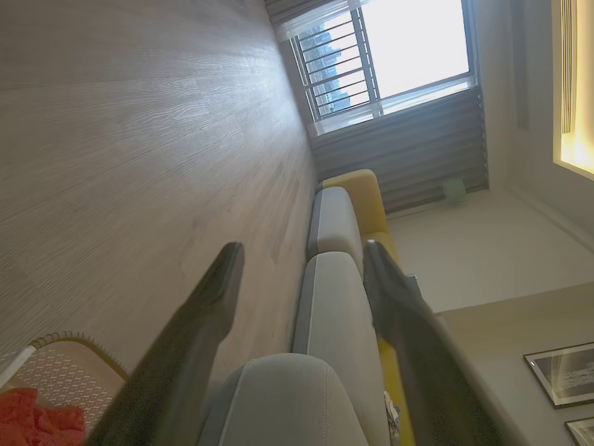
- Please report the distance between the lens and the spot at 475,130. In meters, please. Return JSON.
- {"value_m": 3.5}
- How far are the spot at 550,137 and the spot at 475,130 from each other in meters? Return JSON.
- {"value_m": 0.8}
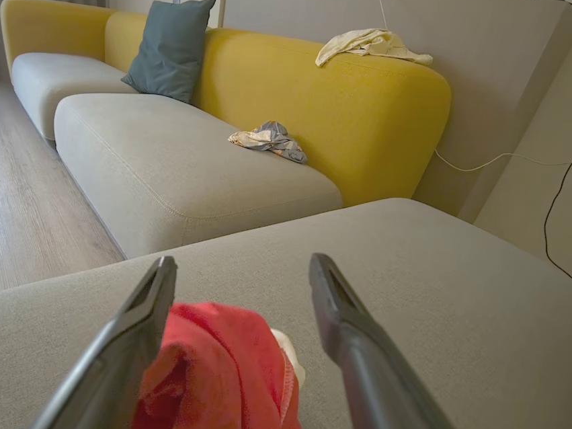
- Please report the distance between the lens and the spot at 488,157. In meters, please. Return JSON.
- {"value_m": 1.0}
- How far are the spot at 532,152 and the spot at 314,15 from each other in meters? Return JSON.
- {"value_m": 0.9}
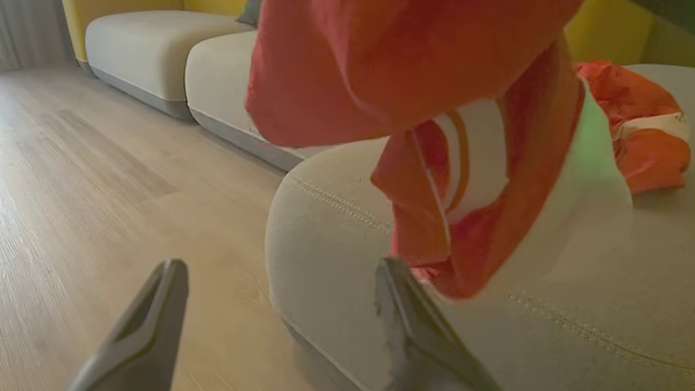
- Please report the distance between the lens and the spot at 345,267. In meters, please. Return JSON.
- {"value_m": 0.6}
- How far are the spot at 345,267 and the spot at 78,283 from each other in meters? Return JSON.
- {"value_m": 0.7}
